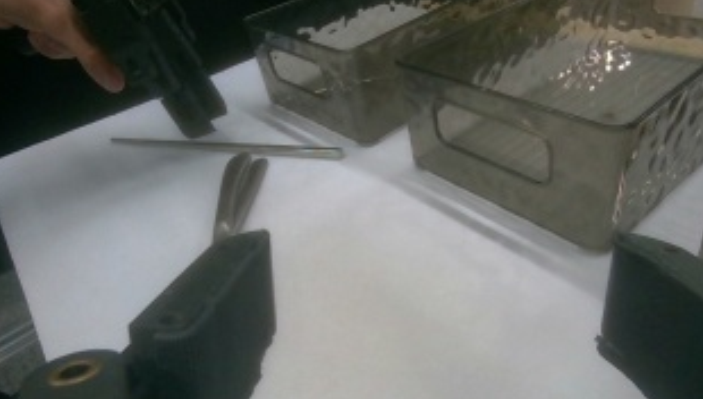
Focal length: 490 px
- Report the depth value at the surface at x=162, y=230.
[a] 13.8 inches [b] 3.1 inches [c] 6.5 inches [d] 29.1 inches
- a
- So how far away from us is the surface at x=75, y=381 in this picture?
[a] 8.6 inches [b] 2.4 inches [c] 4.6 inches
- b
- Report the depth value at the surface at x=314, y=245.
[a] 6.6 inches [b] 21.4 inches [c] 11.9 inches [d] 3.7 inches
- c
